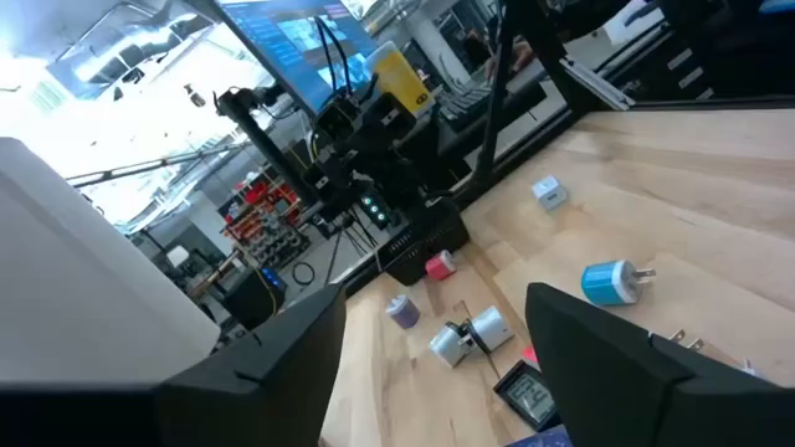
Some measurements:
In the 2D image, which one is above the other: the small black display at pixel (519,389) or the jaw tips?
the jaw tips

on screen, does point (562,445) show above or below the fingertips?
below

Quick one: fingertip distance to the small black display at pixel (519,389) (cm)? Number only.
24

